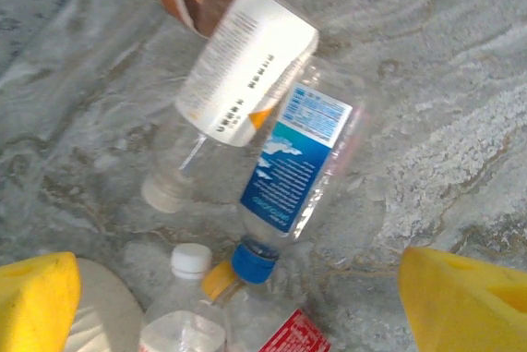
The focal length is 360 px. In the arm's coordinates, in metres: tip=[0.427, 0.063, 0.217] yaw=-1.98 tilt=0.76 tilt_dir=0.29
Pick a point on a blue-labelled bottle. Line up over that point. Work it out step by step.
Blue-labelled bottle: pixel (294, 168)
Going straight down, the gripper lands at: (378, 204)
Gap right in the image ≈ -0.038 m
Gap up in the image ≈ 0.027 m
Image right, in the arm's axes = (cos(yaw), sin(yaw)) = (cos(-1.98), sin(-1.98)) = (-0.398, -0.917)
Image up, in the arm's axes = (-sin(yaw), cos(yaw)) = (0.917, -0.398)
Move = gap right · image right + gap up · image up = -0.038 · (-0.398, -0.917) + 0.027 · (0.917, -0.398) = (0.040, 0.024) m
New position = tip + move = (0.427, 0.063) + (0.040, 0.024) = (0.467, 0.087) m
Distance to move = √(0.040² + 0.024²) = 0.047 m
Lined up before moving (within 0.02 m)? 0.047 ≥ 0.02, so no
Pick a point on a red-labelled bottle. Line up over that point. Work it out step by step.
Red-labelled bottle: pixel (294, 337)
Going straight down, the gripper lands at: (378, 204)
Gap right in the image ≈ -0.049 m
Gap up in the image ≈ -0.083 m
Image right, in the arm's axes = (cos(yaw), sin(yaw)) = (cos(-1.98), sin(-1.98)) = (-0.398, -0.917)
Image up, in the arm's axes = (-sin(yaw), cos(yaw)) = (0.917, -0.398)
Move = gap right · image right + gap up · image up = -0.049 · (-0.398, -0.917) + (-0.083) · (0.917, -0.398) = (-0.057, 0.078) m
New position = tip + move = (0.427, 0.063) + (-0.057, 0.078) = (0.370, 0.141) m
Distance to move = √((-0.057)² + 0.078²) = 0.097 m
Lined up before moving (within 0.02 m)? 0.097 ≥ 0.02, so no
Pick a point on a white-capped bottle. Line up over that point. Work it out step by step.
White-capped bottle: pixel (184, 307)
Going straight down, the gripper lands at: (378, 204)
Gap right in the image ≈ -0.151 m
Gap up in the image ≈ -0.084 m
Image right, in the arm's axes = (cos(yaw), sin(yaw)) = (cos(-1.98), sin(-1.98)) = (-0.398, -0.917)
Image up, in the arm's axes = (-sin(yaw), cos(yaw)) = (0.917, -0.398)
Move = gap right · image right + gap up · image up = -0.151 · (-0.398, -0.917) + (-0.084) · (0.917, -0.398) = (-0.017, 0.172) m
New position = tip + move = (0.427, 0.063) + (-0.017, 0.172) = (0.410, 0.235) m
Distance to move = √((-0.017)² + 0.172²) = 0.173 m
Lined up before moving (within 0.02 m)? 0.173 ≥ 0.02, so no
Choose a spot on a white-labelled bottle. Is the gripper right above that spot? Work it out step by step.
White-labelled bottle: pixel (244, 66)
Going straight down, the gripper lands at: (378, 204)
Gap right in the image ≈ -0.065 m
Gap up in the image ≈ 0.094 m
Image right, in the arm's axes = (cos(yaw), sin(yaw)) = (cos(-1.98), sin(-1.98)) = (-0.398, -0.917)
Image up, in the arm's axes = (-sin(yaw), cos(yaw)) = (0.917, -0.398)
Move = gap right · image right + gap up · image up = -0.065 · (-0.398, -0.917) + 0.094 · (0.917, -0.398) = (0.112, 0.022) m
New position = tip + move = (0.427, 0.063) + (0.112, 0.022) = (0.539, 0.085) m
Distance to move = √(0.112² + 0.022²) = 0.114 m
Lined up (within 0.02 m)? 0.114 ≥ 0.02, so no
